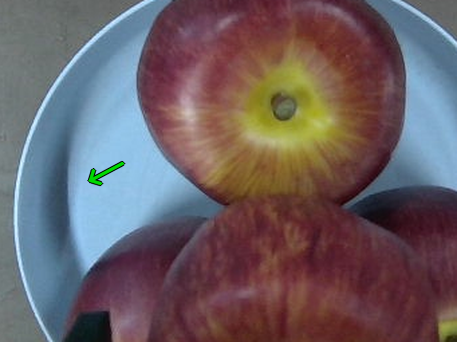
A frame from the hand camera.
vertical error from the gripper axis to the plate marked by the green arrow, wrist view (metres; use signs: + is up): +0.021
